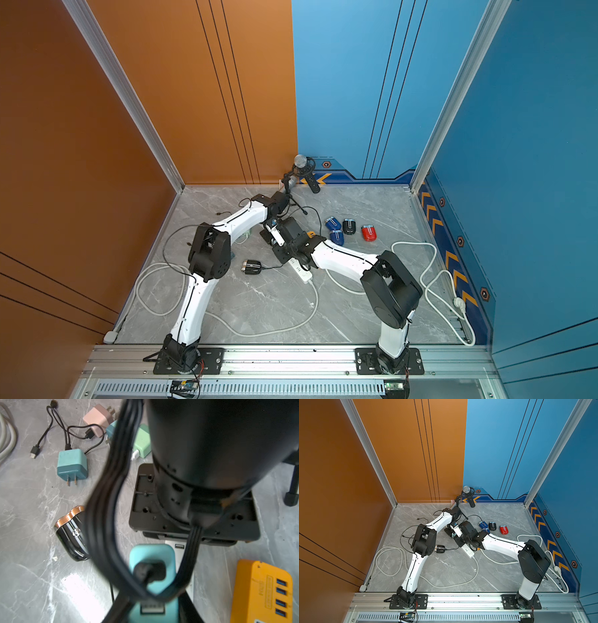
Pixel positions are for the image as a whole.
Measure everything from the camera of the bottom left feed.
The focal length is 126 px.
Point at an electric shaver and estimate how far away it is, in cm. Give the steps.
Location: (70, 532)
Edge pixels: (68, 513), (74, 560)
Size in pixels = √((74 - 68)² + (560 - 513)²) = 47 px
Real size ≈ 6.2 cm
Depth = focal length × real size / size in pixels = 126 × 6.2 / 47 = 16.6 cm
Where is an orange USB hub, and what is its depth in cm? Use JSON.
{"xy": [262, 591], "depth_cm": 15.3}
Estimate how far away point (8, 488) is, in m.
0.231
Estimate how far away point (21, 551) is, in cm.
19.8
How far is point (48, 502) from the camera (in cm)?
22.2
